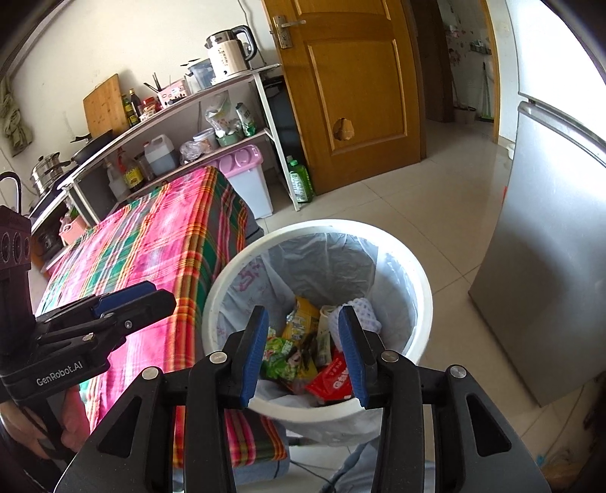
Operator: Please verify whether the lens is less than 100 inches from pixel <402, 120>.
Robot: yep
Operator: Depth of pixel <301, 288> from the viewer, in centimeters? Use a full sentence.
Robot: From where the picture was taken, pixel <301, 288> is about 36.7 centimeters away.
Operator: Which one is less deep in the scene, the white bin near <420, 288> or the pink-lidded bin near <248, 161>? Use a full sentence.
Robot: Between the white bin near <420, 288> and the pink-lidded bin near <248, 161>, the one that comes first in depth is the white bin.
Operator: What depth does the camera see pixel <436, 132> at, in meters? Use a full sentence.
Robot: The camera sees pixel <436, 132> at a depth of 1.706 meters.
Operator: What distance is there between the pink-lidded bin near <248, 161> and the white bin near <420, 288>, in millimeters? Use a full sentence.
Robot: From the pink-lidded bin near <248, 161> to the white bin near <420, 288> it is 990 millimeters.
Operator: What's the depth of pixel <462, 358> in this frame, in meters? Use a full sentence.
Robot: The depth of pixel <462, 358> is 0.494 meters.
